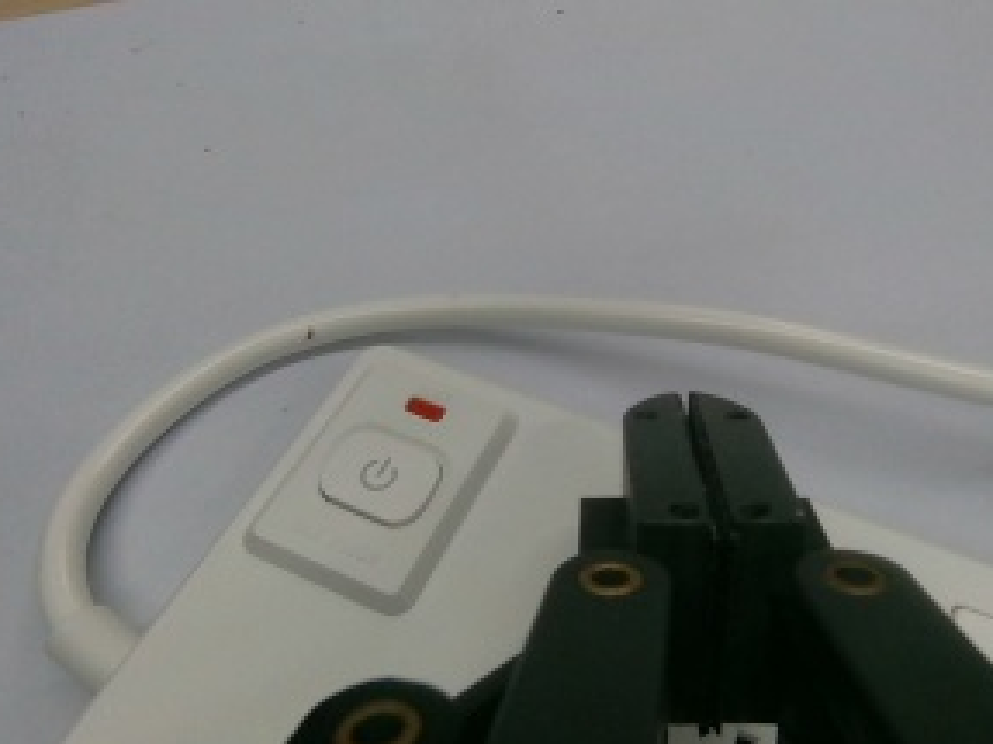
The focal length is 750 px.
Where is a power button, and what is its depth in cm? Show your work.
Position in the image: (382, 472)
Edge pixels: (365, 513), (397, 436)
Apparent size = √((397 − 365)² + (513 − 436)²) = 83 px
Physical size ≈ 1.4 cm
Depth = focal length × physical size / apparent size = 750 × 1.4 / 83 = 12.7 cm
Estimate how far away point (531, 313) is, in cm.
15.9
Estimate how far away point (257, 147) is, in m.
0.204
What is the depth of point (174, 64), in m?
0.225
